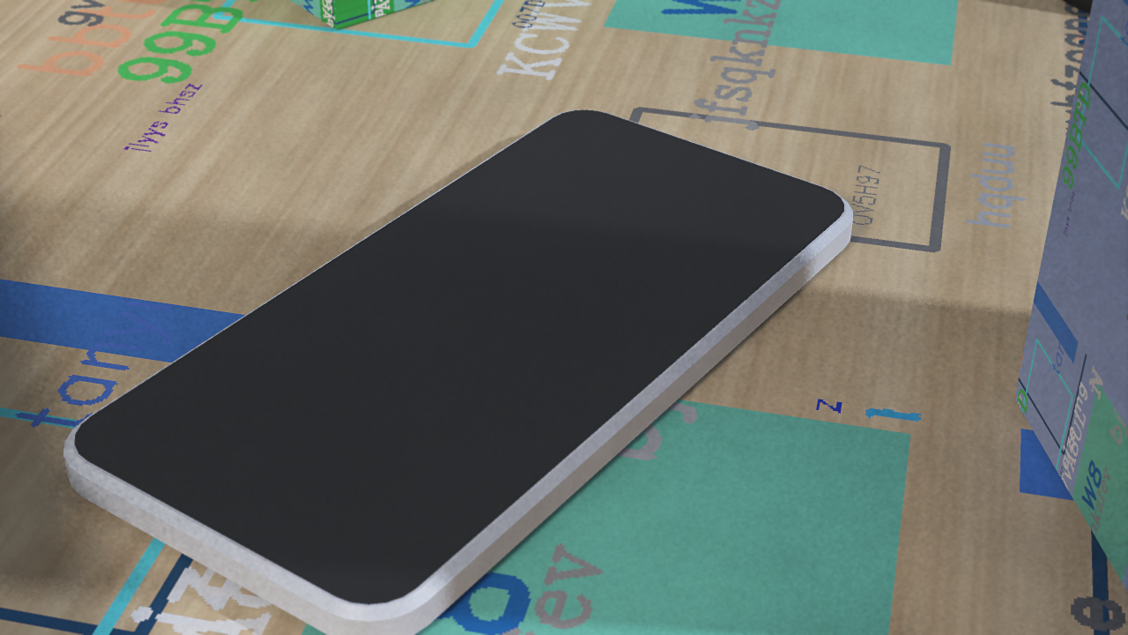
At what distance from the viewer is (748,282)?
1.111ft

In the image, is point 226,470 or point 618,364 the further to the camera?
point 618,364

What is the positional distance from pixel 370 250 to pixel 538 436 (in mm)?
67

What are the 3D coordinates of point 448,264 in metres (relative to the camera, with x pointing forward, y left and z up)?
(0.343, 0.022, 0.010)

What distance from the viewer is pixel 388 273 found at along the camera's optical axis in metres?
0.339

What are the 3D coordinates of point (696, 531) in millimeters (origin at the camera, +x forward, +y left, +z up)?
(292, -22, -35)

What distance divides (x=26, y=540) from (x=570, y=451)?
9.0 centimetres

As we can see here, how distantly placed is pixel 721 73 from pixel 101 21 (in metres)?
0.158

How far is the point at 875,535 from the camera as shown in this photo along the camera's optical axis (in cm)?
29.1

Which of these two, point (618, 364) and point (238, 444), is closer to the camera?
point (238, 444)

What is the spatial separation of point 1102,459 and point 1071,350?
0.065 ft

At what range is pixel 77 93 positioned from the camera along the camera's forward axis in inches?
16.42

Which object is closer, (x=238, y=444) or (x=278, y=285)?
(x=238, y=444)

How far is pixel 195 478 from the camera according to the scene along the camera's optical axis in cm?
28.8

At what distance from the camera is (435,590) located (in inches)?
10.60

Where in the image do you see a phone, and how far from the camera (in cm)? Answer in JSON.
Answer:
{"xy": [456, 370], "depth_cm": 31.4}

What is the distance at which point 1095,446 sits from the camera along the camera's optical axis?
28.8 centimetres

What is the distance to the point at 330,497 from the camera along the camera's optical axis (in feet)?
0.934
